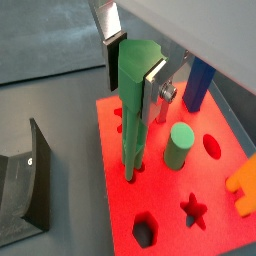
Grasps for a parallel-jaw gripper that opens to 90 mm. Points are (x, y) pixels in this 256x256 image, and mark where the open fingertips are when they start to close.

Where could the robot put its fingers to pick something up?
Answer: [[160, 139], [193, 162]]

